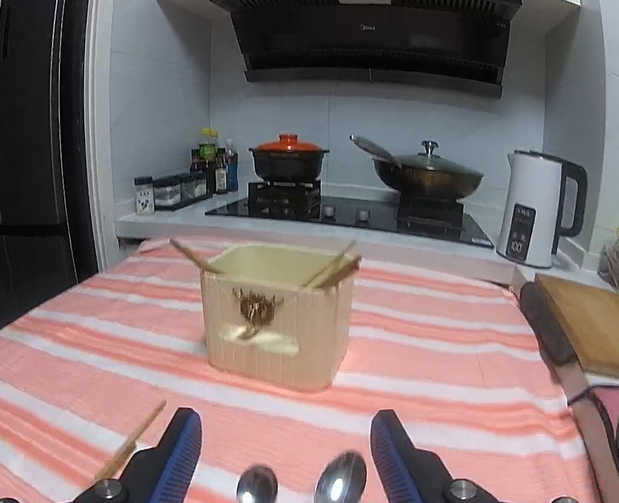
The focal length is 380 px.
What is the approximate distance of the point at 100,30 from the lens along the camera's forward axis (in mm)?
777

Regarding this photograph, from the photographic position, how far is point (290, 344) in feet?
1.284

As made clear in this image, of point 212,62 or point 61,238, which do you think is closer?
point 61,238

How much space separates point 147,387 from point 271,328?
16.6 centimetres

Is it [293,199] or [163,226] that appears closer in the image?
[163,226]

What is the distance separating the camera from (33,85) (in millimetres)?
870

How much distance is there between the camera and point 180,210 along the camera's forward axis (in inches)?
42.67

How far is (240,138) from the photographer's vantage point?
4.707 ft

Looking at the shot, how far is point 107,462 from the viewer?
0.271 metres

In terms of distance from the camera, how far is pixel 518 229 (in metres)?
0.722

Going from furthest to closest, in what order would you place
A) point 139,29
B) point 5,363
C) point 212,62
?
point 212,62, point 139,29, point 5,363

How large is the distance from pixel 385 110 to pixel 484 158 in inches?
15.25

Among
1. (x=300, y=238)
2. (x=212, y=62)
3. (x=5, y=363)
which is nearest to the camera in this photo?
(x=5, y=363)

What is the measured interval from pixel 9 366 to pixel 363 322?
0.537 meters

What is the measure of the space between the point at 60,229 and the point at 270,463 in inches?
40.94

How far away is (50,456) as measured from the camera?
0.261 metres

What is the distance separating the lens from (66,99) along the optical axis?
32.51 inches

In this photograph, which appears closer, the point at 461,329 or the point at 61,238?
the point at 461,329

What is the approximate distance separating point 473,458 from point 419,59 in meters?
1.160

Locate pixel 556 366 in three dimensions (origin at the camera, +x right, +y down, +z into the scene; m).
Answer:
(0.343, 0.140, 0.416)

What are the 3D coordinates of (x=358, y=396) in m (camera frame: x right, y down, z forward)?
(0.056, 0.160, 0.396)

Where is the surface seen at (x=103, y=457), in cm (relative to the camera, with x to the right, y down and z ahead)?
(-19.5, 18.8, 27.7)

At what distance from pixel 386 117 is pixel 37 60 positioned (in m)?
1.193
